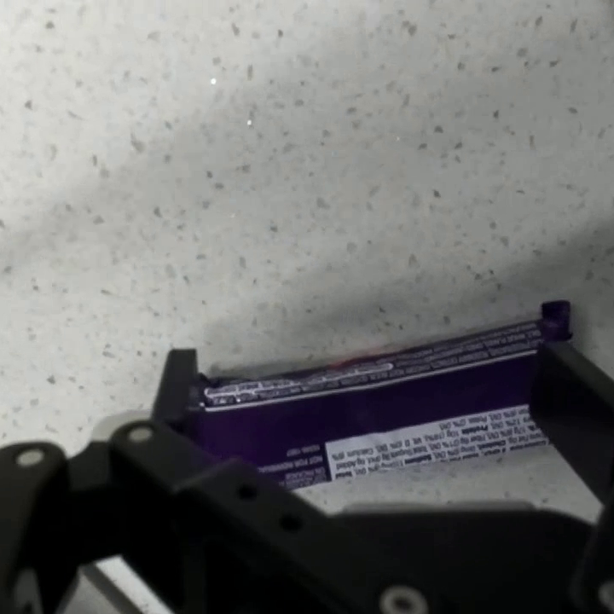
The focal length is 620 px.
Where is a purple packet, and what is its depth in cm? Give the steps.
Location: (379, 404)
Endpoints: (369, 356), (393, 469)
Apparent size = √((393 − 369)² + (469 − 356)²) = 116 px
Real size ≈ 3.7 cm
Distance from the camera = focal length × real size ÷ apparent size = 620 × 3.7 ÷ 116 = 19.8 cm
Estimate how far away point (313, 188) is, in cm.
18.3
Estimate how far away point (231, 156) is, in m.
0.179
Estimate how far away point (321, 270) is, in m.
0.194
